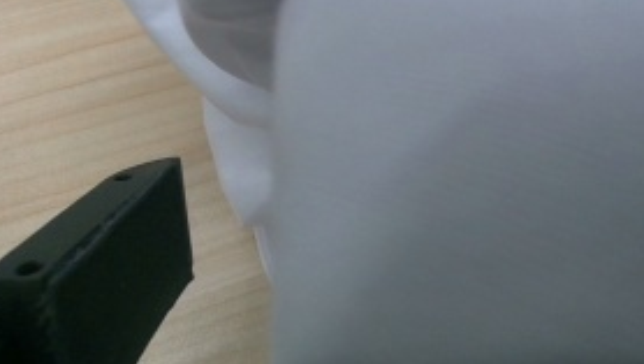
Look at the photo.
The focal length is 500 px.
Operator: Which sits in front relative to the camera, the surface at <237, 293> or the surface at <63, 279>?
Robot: Checking the surface at <237, 293> against the surface at <63, 279>, the one with less depth is the surface at <63, 279>.
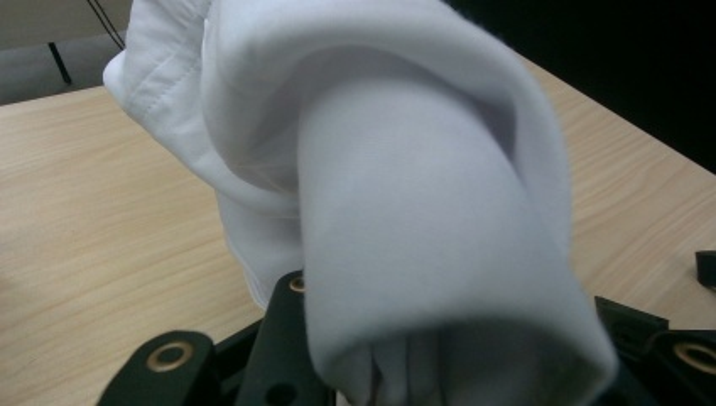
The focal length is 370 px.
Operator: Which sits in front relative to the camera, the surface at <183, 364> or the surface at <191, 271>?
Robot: Checking the surface at <183, 364> against the surface at <191, 271>, the one with less depth is the surface at <183, 364>.
